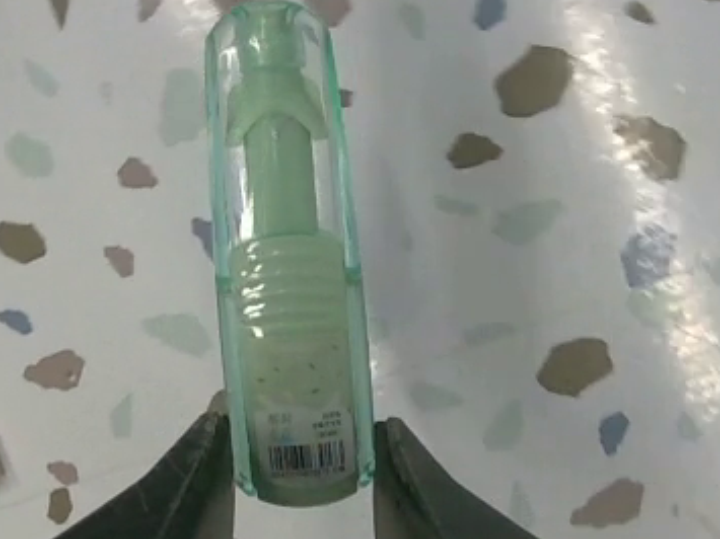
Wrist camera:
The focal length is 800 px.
**farther from camera: the spot at pixel 307,100 or the spot at pixel 374,246?**
the spot at pixel 374,246

**Camera-to-spot at pixel 347,311 range? In mm, please.**
136 millimetres

**Could you tell me how far apart the spot at pixel 593,187 and the spot at pixel 374,246 really are? In mm, please.**
55 millimetres

**Compute the depth of the spot at pixel 593,187 in camera coordinates. In mm, please.**
195 millimetres

**Check: the spot at pixel 463,148 nearer than 93 millimetres to camera?**
no

**Check: the spot at pixel 477,313 nearer than 100 millimetres to camera?**
no

**Could you estimate how far the spot at pixel 599,469 is from the camera? In mm, please.**
211 millimetres

